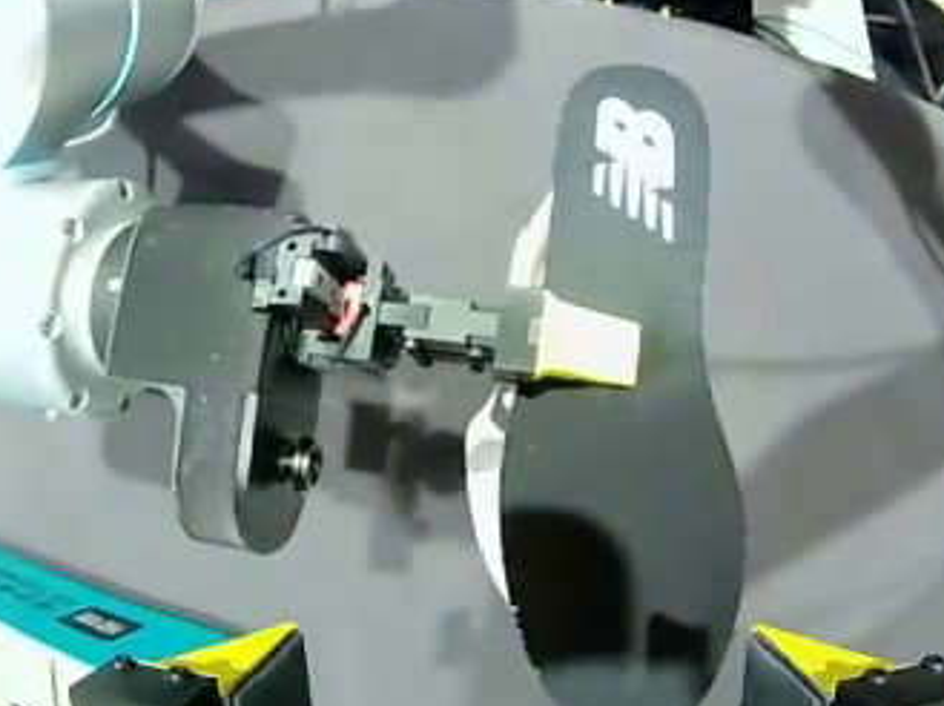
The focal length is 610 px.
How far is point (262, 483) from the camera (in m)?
0.18
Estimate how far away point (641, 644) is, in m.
0.21
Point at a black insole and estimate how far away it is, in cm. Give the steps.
Position in the image: (621, 492)
Endpoints: (517, 410), (709, 398)
Apparent size = √((709 − 517)² + (410 − 398)²) = 192 px
Actual size ≈ 6.7 cm
Depth = focal length × actual size ÷ apparent size = 610 × 6.7 ÷ 192 = 21.3 cm
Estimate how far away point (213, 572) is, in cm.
41.6
